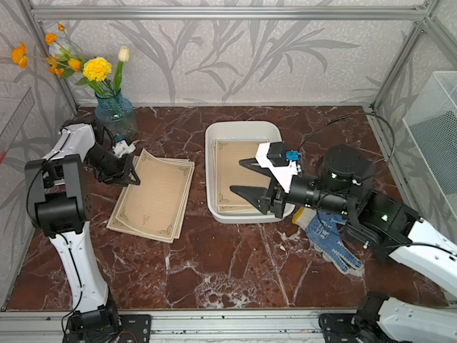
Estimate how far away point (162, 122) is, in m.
1.186
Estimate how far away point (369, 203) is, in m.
0.511
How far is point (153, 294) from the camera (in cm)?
80.9
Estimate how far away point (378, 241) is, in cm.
46.9
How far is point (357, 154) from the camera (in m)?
0.481
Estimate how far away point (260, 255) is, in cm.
87.2
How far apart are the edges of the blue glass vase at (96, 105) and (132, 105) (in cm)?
11.3
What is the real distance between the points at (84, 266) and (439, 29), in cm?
110.9
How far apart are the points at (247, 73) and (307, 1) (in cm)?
31.7
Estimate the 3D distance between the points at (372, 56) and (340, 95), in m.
0.195
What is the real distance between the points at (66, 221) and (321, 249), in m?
0.656
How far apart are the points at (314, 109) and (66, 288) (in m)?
1.005
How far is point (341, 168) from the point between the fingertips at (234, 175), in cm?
20.3
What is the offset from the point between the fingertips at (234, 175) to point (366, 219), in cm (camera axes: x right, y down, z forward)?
19.1, 5.1, -12.0
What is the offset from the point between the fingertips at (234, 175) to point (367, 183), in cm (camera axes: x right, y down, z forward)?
17.6, -0.8, -15.3
